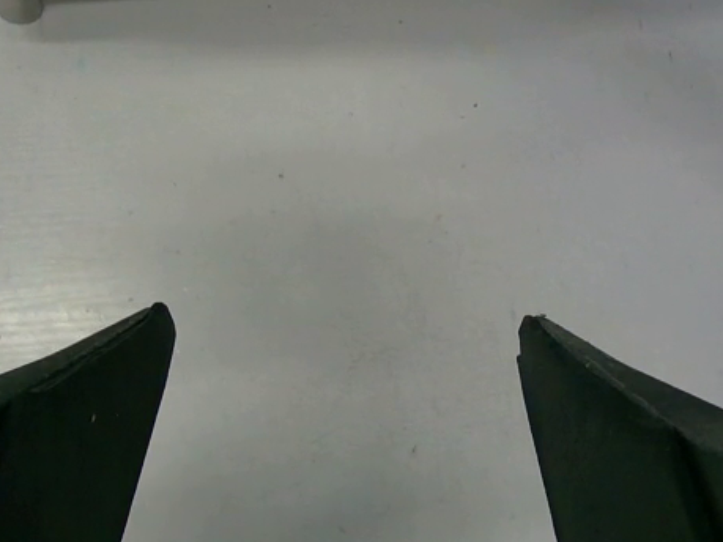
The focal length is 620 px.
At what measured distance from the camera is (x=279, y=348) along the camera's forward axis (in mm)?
349

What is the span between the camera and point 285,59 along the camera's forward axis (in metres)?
0.387

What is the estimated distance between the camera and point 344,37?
402 millimetres

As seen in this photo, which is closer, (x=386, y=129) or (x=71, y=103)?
(x=71, y=103)

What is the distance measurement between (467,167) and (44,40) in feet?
0.872

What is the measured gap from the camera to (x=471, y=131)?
0.417 metres

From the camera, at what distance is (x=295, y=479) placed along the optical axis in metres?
0.337

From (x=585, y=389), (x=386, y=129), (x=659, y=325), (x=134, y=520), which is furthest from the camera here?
(x=659, y=325)

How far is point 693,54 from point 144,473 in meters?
0.511

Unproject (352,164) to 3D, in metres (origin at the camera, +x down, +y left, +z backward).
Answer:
(-0.067, 0.006, -0.385)

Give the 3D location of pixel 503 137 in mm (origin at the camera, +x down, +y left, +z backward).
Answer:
(-92, -98, -424)

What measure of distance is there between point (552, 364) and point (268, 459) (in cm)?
24.3

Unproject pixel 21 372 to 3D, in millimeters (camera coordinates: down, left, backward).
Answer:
(17, 57, -103)

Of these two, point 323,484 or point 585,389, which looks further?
point 323,484

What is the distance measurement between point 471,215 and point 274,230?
130 mm

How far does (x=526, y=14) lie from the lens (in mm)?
453

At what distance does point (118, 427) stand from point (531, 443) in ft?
1.026

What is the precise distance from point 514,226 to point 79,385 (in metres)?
0.346

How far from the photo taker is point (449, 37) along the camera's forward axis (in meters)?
0.427

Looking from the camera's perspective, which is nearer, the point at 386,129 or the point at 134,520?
the point at 134,520

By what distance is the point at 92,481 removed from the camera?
10.9cm

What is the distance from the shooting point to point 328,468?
34.4 centimetres

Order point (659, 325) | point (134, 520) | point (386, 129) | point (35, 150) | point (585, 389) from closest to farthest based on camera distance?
point (585, 389), point (134, 520), point (35, 150), point (386, 129), point (659, 325)
